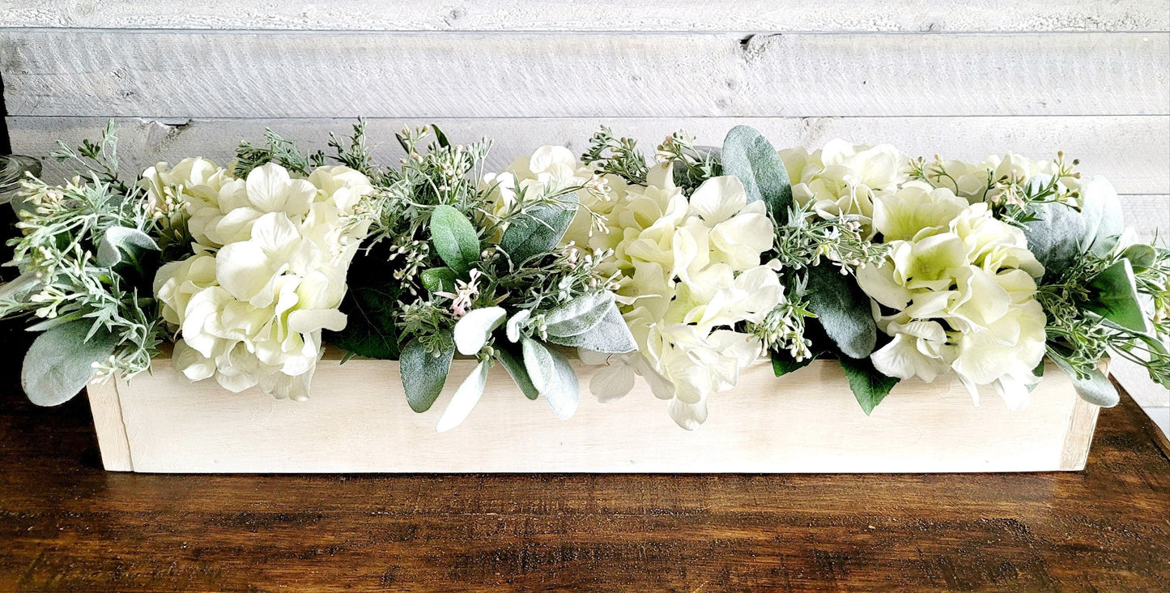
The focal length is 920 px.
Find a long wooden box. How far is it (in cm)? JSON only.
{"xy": [580, 442], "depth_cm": 70.3}
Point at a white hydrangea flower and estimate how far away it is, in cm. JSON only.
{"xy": [686, 289], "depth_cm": 61.5}
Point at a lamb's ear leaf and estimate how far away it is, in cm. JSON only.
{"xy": [759, 170], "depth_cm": 66.7}
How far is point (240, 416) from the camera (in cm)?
68.8
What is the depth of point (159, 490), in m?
0.687
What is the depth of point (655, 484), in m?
0.706
